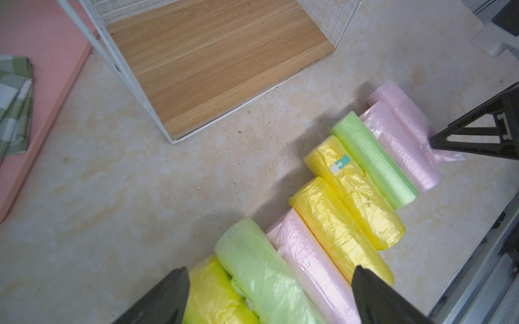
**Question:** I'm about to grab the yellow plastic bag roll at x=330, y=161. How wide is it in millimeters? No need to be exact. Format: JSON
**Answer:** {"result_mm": 42}

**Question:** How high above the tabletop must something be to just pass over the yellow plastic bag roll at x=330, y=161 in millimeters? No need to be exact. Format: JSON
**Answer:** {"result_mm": 49}

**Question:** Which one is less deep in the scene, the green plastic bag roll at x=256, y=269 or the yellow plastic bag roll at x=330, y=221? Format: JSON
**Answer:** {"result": "green plastic bag roll"}

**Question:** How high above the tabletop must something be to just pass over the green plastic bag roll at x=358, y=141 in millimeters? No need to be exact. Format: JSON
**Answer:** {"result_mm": 47}

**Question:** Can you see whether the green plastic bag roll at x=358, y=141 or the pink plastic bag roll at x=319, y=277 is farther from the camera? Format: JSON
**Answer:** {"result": "green plastic bag roll"}

